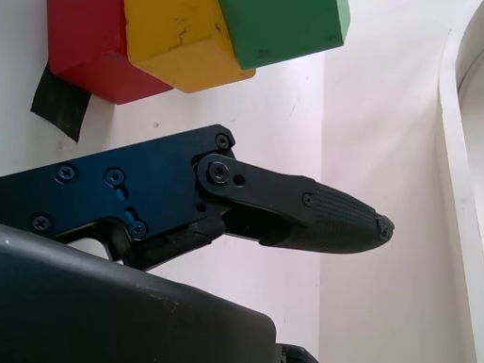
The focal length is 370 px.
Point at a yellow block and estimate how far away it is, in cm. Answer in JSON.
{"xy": [179, 42], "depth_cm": 16.1}
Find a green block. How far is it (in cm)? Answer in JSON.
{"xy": [271, 32], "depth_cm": 16.3}
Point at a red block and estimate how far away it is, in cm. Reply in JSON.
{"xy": [88, 28], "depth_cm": 17.6}
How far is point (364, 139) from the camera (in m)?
0.768
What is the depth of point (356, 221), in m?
0.109
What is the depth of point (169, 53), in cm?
16.5
